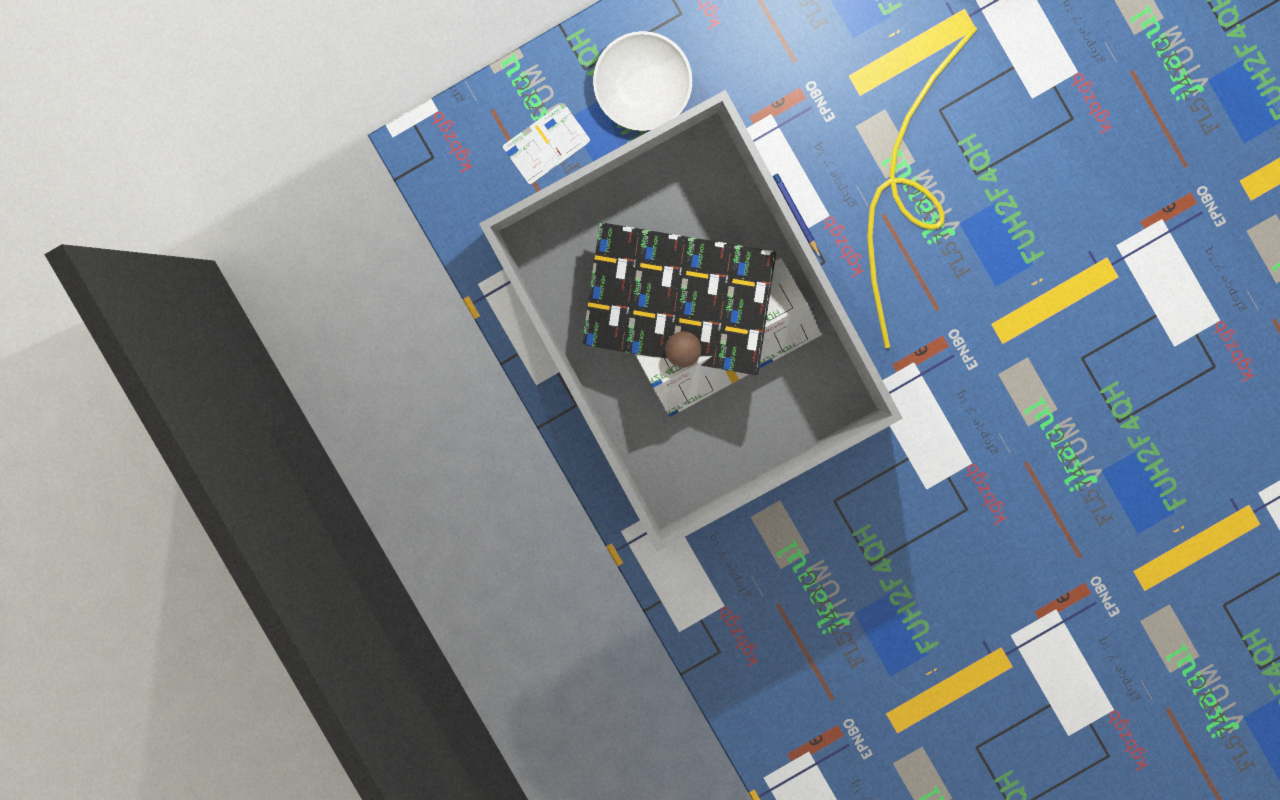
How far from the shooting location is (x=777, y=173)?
3.735 m

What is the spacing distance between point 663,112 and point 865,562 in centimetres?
56.1

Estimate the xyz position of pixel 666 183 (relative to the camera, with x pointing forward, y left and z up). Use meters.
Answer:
(3.739, -0.030, 0.246)

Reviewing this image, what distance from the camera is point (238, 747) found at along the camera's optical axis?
4372mm

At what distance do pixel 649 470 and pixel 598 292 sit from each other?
22.1cm

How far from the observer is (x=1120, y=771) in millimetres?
3761

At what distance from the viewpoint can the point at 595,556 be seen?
4.365m

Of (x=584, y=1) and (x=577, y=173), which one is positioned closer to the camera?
(x=577, y=173)

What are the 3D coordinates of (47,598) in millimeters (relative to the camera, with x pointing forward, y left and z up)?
(4366, 786, -263)

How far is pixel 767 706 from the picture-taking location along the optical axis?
375.9 cm

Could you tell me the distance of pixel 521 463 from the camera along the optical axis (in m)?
4.362

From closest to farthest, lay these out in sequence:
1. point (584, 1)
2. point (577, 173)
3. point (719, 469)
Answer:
point (577, 173), point (719, 469), point (584, 1)

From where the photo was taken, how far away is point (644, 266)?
3.656m

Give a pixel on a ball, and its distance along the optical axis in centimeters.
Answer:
[683, 349], 361.3 centimeters

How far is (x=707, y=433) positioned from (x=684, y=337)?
17.0 centimetres

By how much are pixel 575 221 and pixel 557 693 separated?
0.866m

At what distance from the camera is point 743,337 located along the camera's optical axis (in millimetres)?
3634

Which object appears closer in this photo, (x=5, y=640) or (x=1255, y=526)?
(x=1255, y=526)
